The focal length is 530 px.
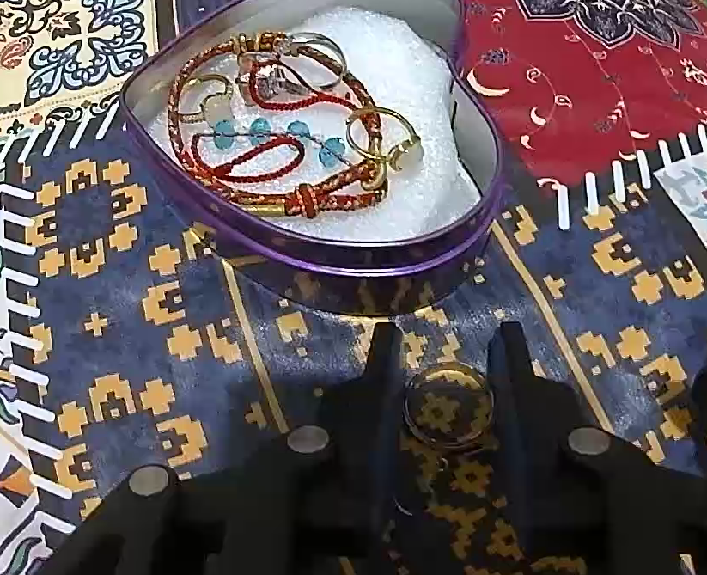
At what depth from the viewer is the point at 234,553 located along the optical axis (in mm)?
63

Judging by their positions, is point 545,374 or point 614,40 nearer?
point 545,374

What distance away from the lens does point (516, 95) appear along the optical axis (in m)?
0.154

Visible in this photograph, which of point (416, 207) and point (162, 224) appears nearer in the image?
point (416, 207)

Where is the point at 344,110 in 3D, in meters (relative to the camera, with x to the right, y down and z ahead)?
(-0.003, -0.046, 0.133)

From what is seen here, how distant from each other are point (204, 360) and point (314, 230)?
4.4cm

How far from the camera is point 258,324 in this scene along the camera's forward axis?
0.431ft

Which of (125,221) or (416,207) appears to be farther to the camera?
(125,221)

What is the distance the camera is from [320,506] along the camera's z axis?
3.01 inches

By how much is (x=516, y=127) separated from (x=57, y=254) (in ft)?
0.473

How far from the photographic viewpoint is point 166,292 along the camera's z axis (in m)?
0.135

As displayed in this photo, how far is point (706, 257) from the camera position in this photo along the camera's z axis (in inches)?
4.94

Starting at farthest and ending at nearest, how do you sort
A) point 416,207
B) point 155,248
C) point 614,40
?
point 614,40 > point 155,248 > point 416,207

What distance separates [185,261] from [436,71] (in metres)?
0.086

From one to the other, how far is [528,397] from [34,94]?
183 mm

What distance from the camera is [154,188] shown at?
0.148 m

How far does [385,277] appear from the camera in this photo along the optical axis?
0.111 metres

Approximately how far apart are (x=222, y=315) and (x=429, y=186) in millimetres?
61

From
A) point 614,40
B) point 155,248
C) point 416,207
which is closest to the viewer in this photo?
point 416,207

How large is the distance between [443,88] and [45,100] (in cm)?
13.8

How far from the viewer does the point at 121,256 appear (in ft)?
0.455

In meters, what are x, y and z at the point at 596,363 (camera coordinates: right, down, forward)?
(0.060, 0.021, 0.122)

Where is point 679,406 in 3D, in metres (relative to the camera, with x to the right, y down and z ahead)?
(0.081, 0.034, 0.115)
